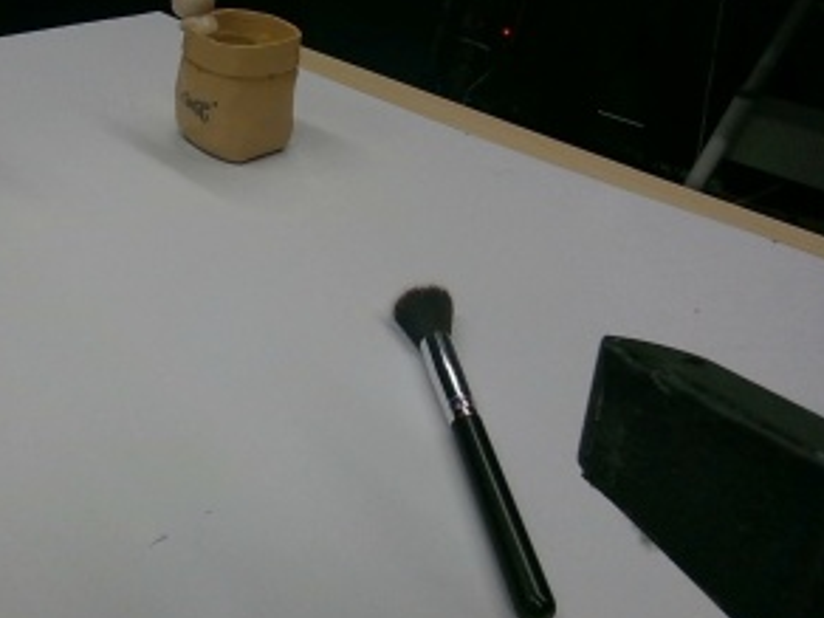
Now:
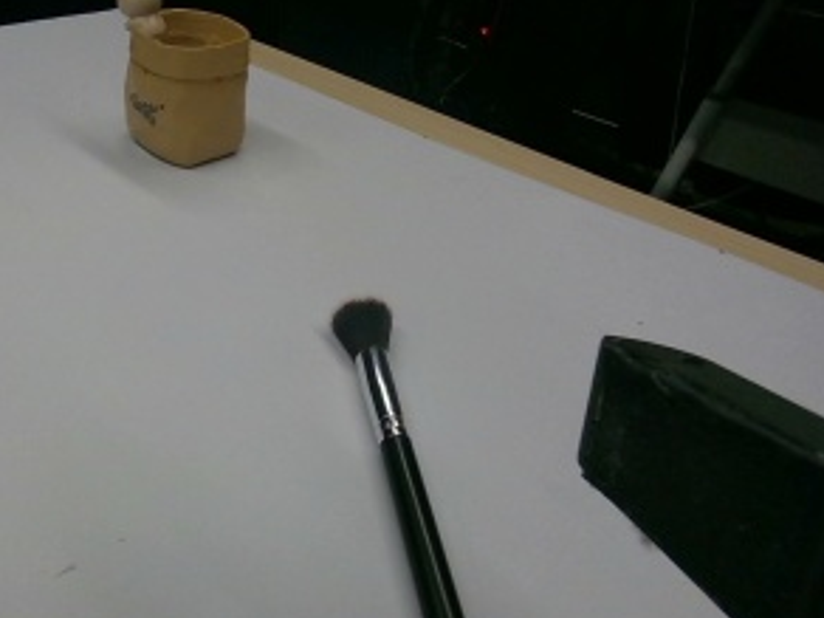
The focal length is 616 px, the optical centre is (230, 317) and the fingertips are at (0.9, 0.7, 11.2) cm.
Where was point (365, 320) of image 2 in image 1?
[427, 306]
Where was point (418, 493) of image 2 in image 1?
[493, 470]
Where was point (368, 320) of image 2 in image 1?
[430, 306]
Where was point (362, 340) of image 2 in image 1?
[425, 325]
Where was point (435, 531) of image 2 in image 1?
[514, 505]
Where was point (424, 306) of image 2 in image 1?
[482, 291]
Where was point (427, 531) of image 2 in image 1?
[505, 506]
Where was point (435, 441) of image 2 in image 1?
[503, 422]
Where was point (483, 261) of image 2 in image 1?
[536, 250]
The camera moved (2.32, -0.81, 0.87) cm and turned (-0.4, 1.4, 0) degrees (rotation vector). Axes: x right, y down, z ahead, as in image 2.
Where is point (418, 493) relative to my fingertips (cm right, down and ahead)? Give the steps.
Match in image 1: (493, 470)
Lens distortion: small
Without the rotation = (493, 470) rotated by (0.4, -1.4, 0) degrees = (475, 464)
Disparity in x = 475 - 418 = 57 px
Pixels from centre = 475 - 230 = 245 px
Depth = (focal length · move right - pixels from centre · move ahead) / disparity = (616 · 2.32 - 245 · 0.87) / 57 = (1429.12 - 213.15) / 57 = 1215.97 / 57 = 21.3 cm
Right of the camera = (x - centre x) · depth / focal length = (418 - 230) · 21.3 / 616 = 6.5 cm
Down from the camera = (y - centre y) · depth / focal length = (493 - 317) · 21.3 / 616 = 6.1 cm
Offset = (right, down, depth) - fingertips = (6.5, 6.1, 21.3) - (0.9, 0.7, 11.2) = (5.6, 5.4, 10.1) cm
If I closed now, would that point be between the fingertips? no
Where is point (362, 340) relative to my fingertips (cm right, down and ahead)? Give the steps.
Match in image 1: (425, 325)
Lens distortion: small
Without the rotation = (425, 325) rotated by (0.4, -1.4, 0) degrees = (409, 321)
Disparity in x = 409 - 362 = 47 px
Pixels from centre = 409 - 230 = 179 px
Depth = (focal length · move right - pixels from centre · move ahead) / disparity = (616 · 2.32 - 179 · 0.87) / 47 = (1429.12 - 155.73) / 47 = 1273.39 / 47 = 27.1 cm
Right of the camera = (x - centre x) · depth / focal length = (362 - 230) · 27.1 / 616 = 5.8 cm
Down from the camera = (y - centre y) · depth / focal length = (340 - 317) · 27.1 / 616 = 1.0 cm
Offset = (right, down, depth) - fingertips = (5.8, 1.0, 27.1) - (0.9, 0.7, 11.2) = (4.9, 0.3, 15.9) cm
If I closed now, would that point be between the fingertips? no
